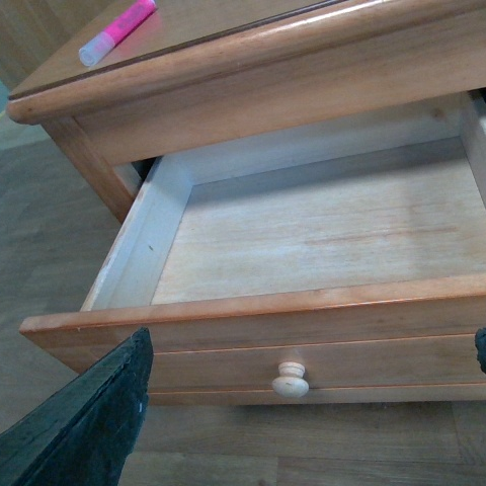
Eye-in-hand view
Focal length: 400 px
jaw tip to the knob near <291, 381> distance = 18 centimeters.
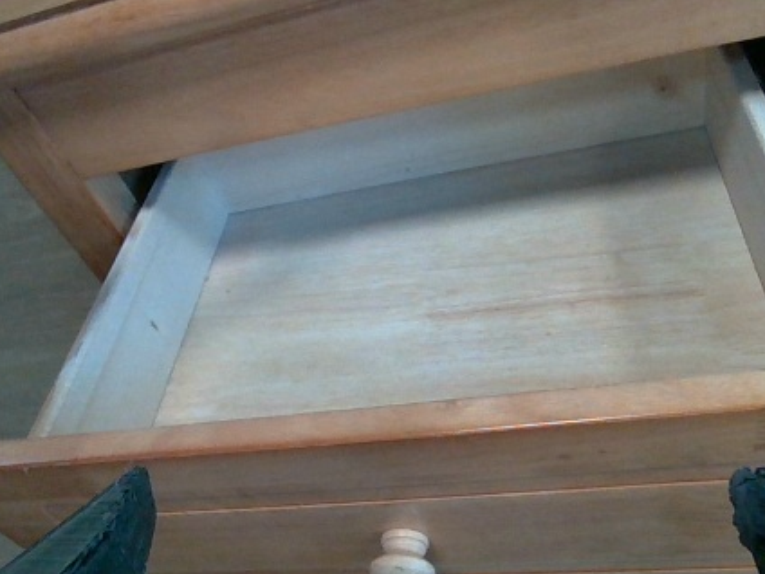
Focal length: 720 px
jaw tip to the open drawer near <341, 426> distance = 14 centimeters.
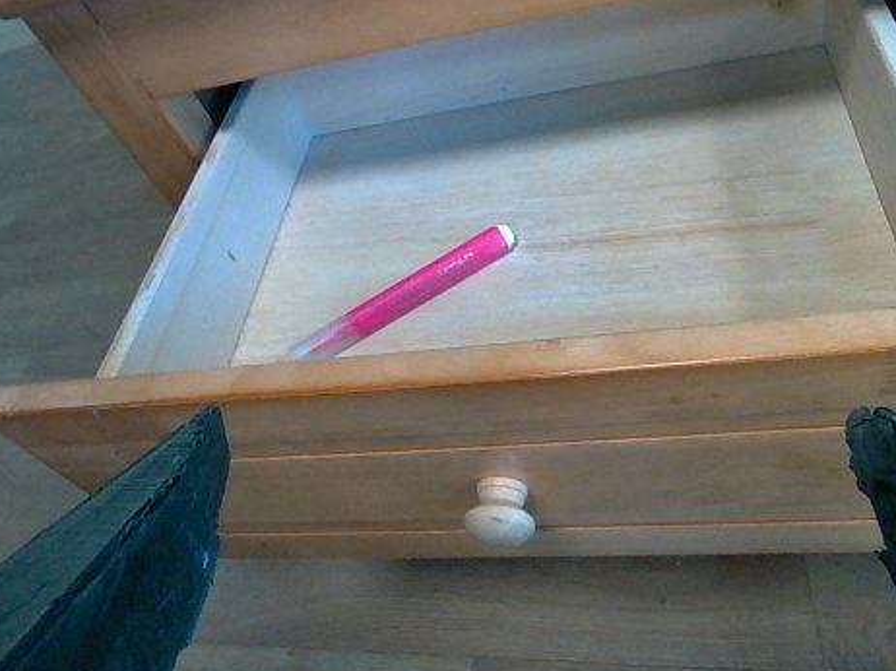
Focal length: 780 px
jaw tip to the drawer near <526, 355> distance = 13 centimeters.
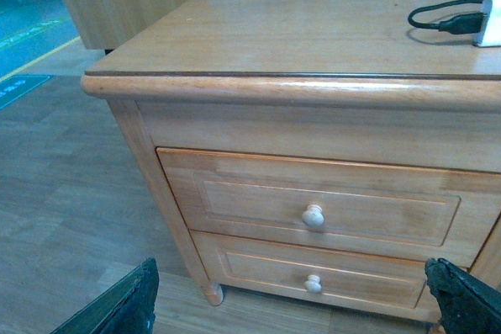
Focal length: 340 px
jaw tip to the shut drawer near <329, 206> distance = 29 centimeters.
